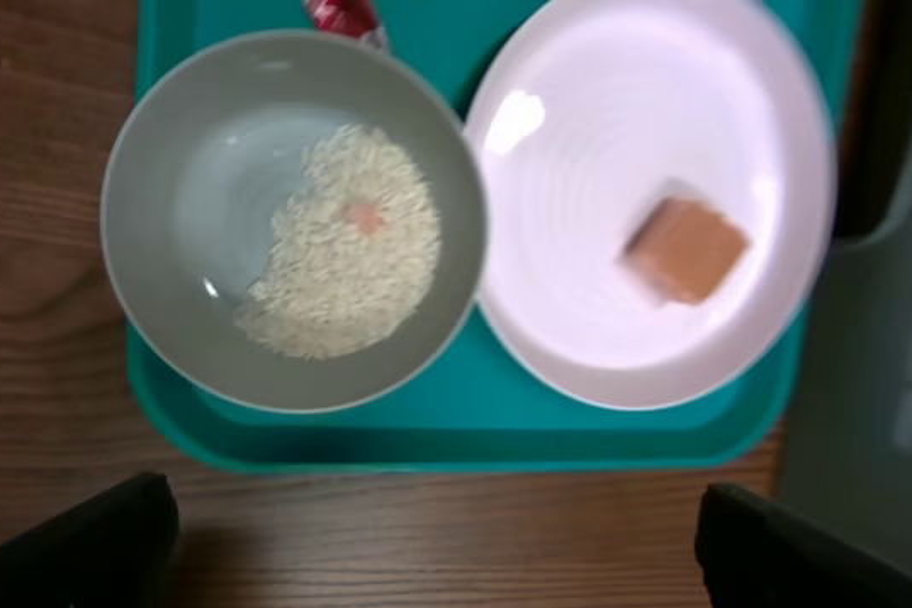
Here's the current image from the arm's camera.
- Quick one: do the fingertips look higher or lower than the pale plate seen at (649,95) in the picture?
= Lower.
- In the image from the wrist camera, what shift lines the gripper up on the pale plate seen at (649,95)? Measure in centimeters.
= 10 to the right and 5 up
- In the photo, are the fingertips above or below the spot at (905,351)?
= Below.
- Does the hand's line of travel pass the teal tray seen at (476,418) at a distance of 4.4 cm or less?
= No.
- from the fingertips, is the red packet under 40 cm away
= Yes.
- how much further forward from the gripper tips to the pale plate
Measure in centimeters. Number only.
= 19
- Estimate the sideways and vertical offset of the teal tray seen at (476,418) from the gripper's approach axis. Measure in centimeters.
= 2 to the right and 8 down
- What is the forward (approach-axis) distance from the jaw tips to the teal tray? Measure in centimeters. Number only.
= 13
